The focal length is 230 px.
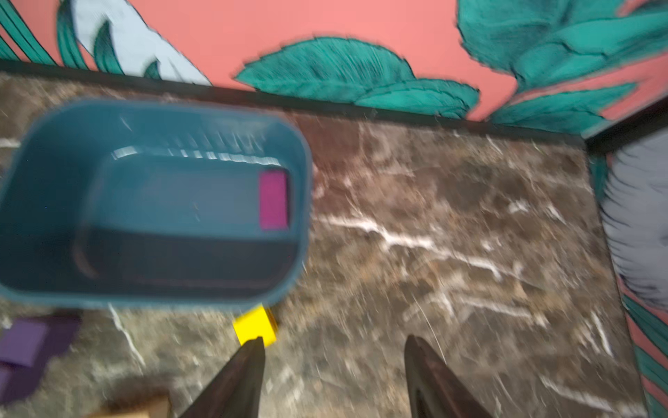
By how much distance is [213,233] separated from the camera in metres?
0.252

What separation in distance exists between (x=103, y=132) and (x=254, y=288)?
20.9 centimetres

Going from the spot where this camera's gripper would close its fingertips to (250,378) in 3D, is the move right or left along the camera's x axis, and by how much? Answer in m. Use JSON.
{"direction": "left", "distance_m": 0.028}

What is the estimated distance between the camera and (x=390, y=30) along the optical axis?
0.826 feet

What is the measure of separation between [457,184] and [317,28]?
0.778 feet

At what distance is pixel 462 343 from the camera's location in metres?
0.250

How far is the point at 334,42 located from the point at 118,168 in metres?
0.275

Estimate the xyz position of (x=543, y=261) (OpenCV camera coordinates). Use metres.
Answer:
(0.257, 0.053, 0.282)

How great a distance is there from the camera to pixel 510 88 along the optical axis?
0.997 ft

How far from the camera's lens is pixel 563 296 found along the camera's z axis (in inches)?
10.74

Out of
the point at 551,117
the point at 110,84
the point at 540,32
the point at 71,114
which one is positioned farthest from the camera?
the point at 551,117

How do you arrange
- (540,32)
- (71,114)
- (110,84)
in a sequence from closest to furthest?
(71,114) < (540,32) < (110,84)

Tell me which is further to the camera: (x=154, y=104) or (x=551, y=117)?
(x=551, y=117)

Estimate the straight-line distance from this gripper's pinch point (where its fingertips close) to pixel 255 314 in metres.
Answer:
0.140

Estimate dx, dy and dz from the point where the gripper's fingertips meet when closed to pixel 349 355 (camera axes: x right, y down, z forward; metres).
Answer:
(0.019, 0.082, 0.142)

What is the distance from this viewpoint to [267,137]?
24.6cm

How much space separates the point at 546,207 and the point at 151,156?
1.595ft

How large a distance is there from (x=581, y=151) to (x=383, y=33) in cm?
32.1

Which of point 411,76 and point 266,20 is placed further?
point 411,76

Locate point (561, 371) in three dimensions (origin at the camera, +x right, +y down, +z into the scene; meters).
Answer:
(0.248, 0.156, 0.251)

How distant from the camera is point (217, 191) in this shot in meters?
0.264

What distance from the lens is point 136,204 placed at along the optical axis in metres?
0.251

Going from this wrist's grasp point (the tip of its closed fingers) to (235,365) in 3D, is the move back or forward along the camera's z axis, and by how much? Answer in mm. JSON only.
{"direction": "back", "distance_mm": 20}

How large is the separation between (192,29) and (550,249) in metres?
0.485

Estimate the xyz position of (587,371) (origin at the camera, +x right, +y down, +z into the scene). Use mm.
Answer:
(279, 158, 253)

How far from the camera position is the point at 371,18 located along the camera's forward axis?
242 mm
